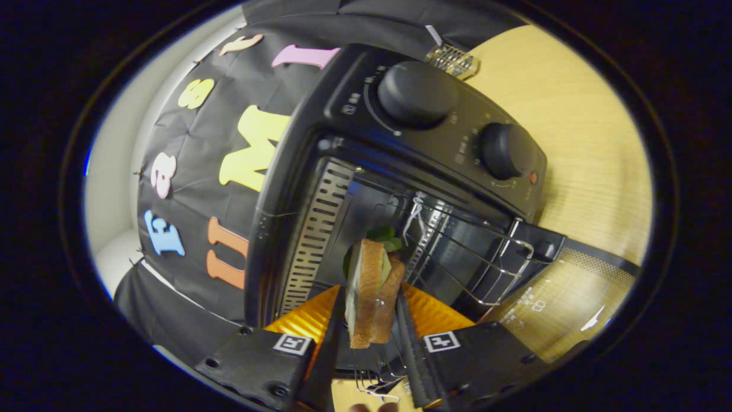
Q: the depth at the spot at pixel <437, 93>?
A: about 7.3 centimetres
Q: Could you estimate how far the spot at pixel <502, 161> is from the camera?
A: about 8.5 centimetres
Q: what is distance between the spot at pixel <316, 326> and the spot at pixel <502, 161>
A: about 14.5 centimetres
